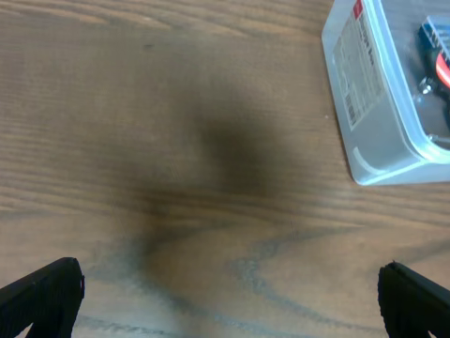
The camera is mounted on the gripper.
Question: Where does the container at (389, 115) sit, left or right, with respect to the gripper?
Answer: I'm going with right.

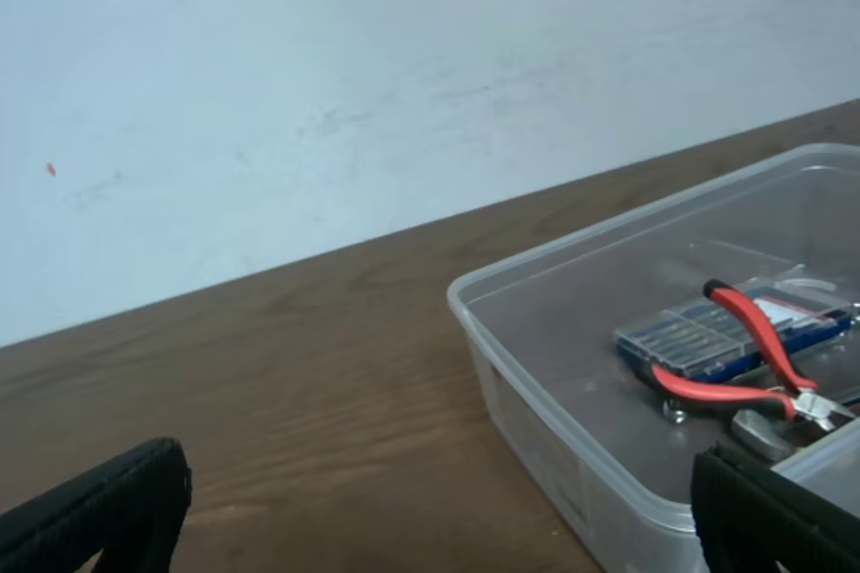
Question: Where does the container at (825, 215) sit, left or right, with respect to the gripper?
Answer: I'm going with right.

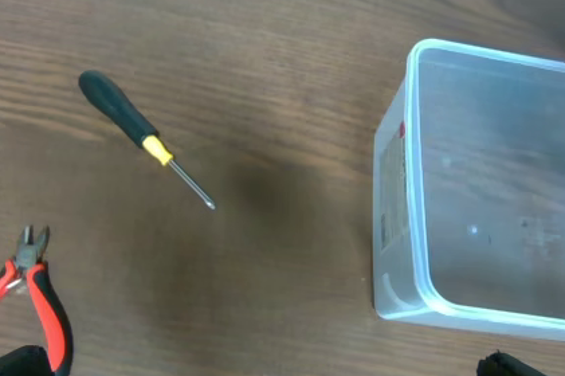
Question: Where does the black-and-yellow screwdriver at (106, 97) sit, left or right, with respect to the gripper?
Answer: I'm going with left.

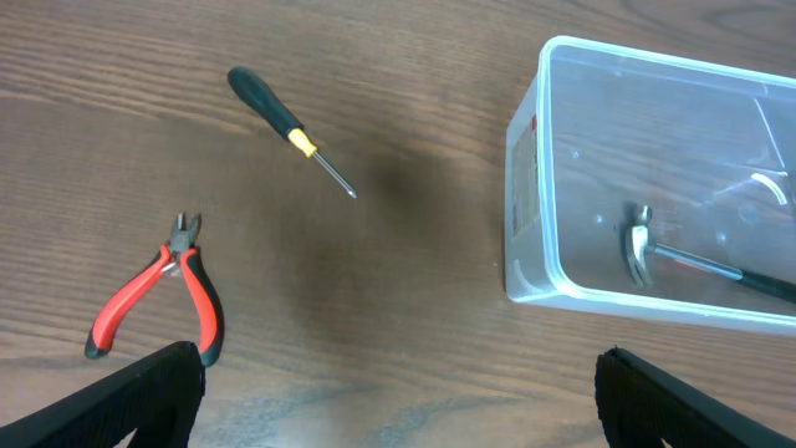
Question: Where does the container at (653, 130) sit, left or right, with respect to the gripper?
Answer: I'm going with right.

